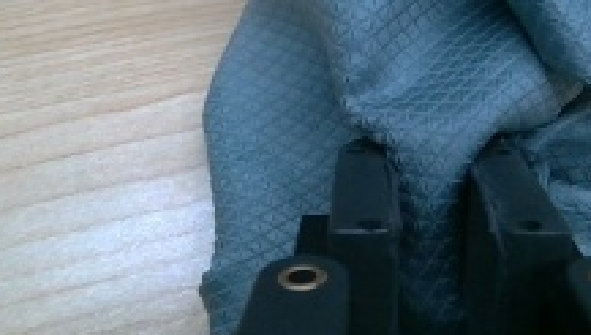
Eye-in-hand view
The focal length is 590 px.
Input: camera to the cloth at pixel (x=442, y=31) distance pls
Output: About 9.6cm.
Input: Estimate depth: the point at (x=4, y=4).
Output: About 15.4cm.
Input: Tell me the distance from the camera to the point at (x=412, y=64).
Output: About 9.5cm.
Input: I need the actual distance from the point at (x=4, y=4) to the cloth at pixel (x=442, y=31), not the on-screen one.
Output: About 11.4cm.
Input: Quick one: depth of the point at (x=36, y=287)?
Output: About 12.0cm.
